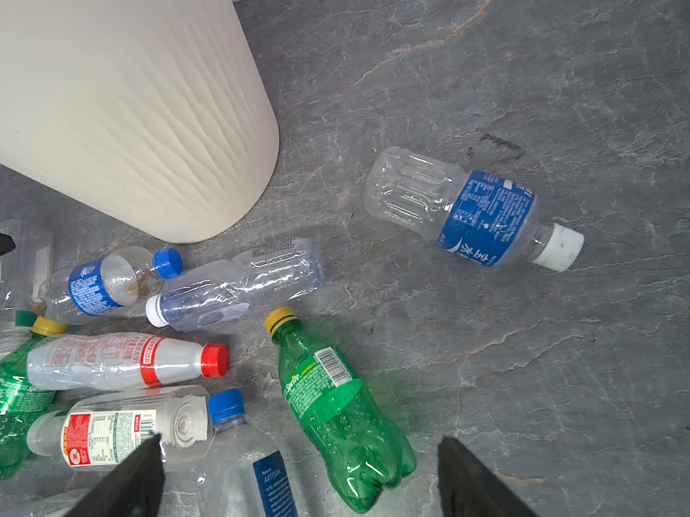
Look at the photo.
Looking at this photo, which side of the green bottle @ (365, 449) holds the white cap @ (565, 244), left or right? Right.
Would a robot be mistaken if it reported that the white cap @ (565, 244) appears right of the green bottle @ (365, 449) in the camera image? No.
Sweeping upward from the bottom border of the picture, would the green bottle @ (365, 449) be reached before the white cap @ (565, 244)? Yes.
